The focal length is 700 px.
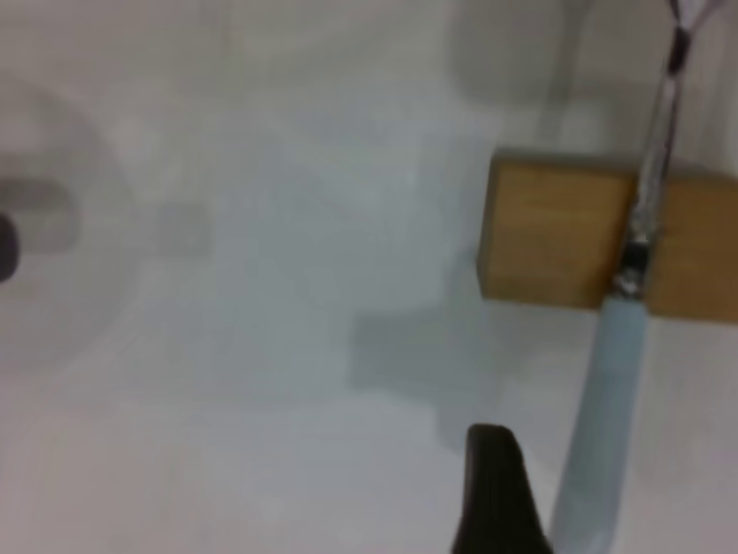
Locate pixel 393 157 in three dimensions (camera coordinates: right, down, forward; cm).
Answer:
(0.8, -3.3, 18.6)

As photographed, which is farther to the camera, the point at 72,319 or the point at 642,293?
the point at 72,319

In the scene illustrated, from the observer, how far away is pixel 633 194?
15.2 centimetres

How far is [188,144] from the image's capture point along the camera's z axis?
19.1 centimetres

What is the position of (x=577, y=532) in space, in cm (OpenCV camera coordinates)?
(4.3, 5.0, 14.2)

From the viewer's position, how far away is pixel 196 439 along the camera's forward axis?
0.679 feet

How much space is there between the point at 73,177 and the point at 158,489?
0.10 meters

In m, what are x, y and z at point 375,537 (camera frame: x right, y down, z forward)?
(0.003, 0.075, 0.208)

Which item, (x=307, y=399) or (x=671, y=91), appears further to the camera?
(x=307, y=399)

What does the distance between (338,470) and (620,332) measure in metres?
0.10

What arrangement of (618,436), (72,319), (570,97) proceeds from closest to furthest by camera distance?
1. (618,436)
2. (570,97)
3. (72,319)

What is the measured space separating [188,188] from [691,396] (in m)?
0.15

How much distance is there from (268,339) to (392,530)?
0.07 meters

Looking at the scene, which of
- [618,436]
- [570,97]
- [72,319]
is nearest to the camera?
[618,436]

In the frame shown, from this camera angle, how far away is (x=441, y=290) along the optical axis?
7.54 inches

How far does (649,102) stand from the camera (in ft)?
0.58

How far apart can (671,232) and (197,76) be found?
0.12m

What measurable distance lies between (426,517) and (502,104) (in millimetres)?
118

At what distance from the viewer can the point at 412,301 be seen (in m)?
0.19

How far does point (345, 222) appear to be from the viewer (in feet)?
0.63

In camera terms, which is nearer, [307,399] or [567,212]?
[567,212]

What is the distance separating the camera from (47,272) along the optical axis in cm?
20.2

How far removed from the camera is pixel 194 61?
0.19m
